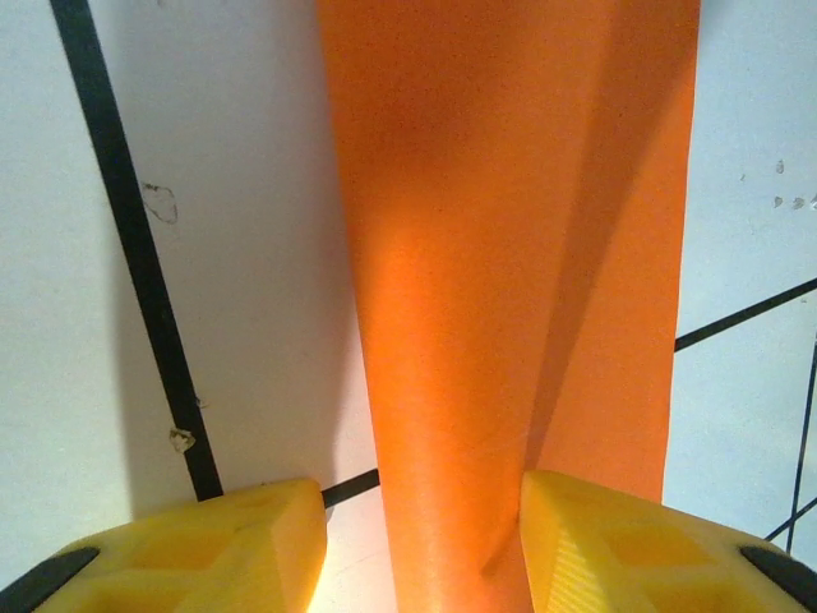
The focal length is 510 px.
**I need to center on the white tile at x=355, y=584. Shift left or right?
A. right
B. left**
B

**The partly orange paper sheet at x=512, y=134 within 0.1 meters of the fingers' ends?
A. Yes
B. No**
A

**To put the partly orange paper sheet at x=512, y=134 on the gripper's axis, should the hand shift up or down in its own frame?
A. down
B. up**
B

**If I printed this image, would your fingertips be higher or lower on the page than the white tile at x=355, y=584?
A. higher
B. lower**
A

